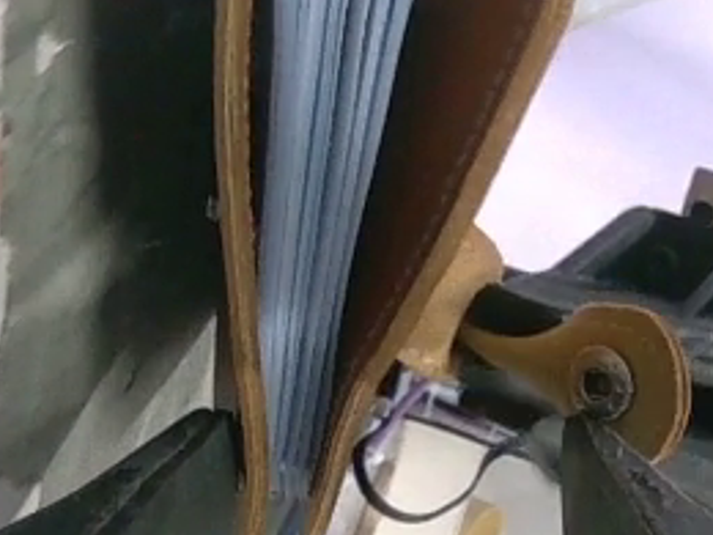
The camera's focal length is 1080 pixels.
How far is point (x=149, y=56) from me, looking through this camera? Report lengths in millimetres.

around 134 mm

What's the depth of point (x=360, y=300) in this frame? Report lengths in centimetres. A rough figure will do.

around 14 cm

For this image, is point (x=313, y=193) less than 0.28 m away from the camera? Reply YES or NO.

YES

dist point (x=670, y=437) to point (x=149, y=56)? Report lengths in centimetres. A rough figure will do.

around 9 cm

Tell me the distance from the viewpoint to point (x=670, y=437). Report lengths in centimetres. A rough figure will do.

around 15 cm

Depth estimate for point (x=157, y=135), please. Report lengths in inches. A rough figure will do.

around 6 in

